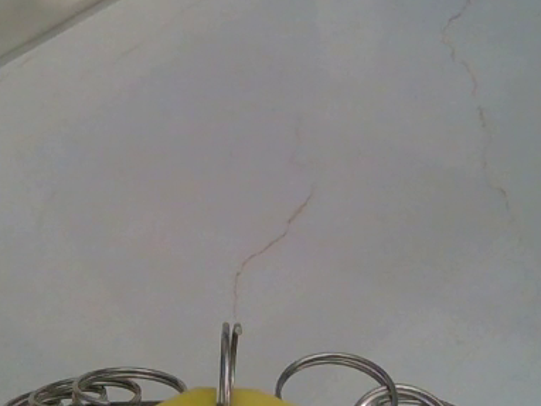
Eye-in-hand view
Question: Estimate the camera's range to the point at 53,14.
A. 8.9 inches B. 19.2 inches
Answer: B

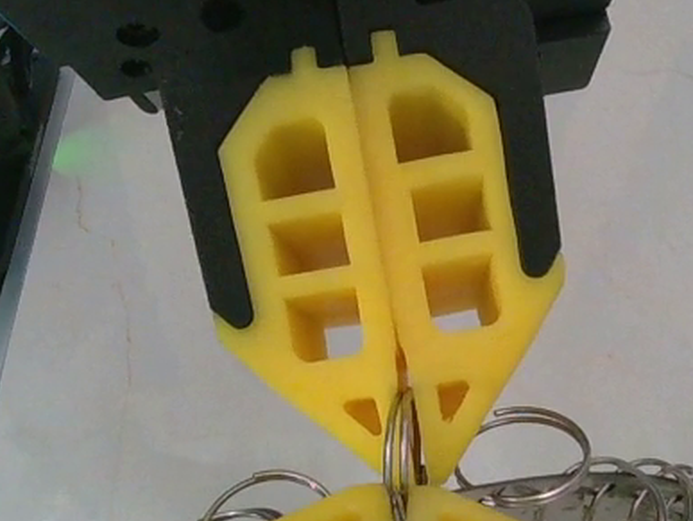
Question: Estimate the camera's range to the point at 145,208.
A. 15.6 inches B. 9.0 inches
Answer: A

